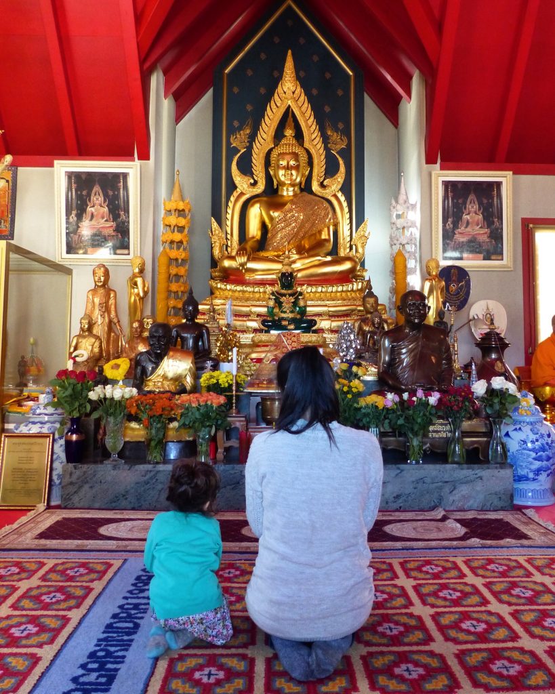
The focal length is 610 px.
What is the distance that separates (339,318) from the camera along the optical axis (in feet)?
22.0

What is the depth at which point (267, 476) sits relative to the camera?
165 centimetres

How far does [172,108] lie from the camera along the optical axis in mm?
7664

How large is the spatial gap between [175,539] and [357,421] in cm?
223

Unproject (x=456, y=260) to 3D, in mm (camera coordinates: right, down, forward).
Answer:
(2041, -986, 6926)

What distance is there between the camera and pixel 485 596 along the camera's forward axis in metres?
2.27

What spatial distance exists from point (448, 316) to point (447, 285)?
0.50 metres

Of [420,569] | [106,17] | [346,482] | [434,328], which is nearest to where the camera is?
[346,482]

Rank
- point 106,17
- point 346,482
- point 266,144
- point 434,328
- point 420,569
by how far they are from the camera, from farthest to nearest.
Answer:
point 266,144 → point 106,17 → point 434,328 → point 420,569 → point 346,482

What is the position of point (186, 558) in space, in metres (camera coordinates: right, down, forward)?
(-0.27, 0.63, 1.82)

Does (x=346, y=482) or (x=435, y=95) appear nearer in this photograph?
(x=346, y=482)

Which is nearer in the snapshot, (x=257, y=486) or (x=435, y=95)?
(x=257, y=486)

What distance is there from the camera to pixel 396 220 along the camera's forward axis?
707 cm

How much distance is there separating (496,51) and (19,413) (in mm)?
5786

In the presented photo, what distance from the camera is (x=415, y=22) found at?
6066 mm

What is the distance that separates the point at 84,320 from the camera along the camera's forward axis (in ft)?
18.1

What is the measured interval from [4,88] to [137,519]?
210 inches

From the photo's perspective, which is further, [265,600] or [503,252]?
[503,252]

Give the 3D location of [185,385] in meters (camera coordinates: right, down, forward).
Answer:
(-0.65, 0.27, 4.25)

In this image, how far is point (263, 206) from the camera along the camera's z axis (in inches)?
309

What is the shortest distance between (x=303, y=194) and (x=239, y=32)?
238cm

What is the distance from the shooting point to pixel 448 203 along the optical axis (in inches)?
273

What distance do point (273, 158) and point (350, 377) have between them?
15.6 feet
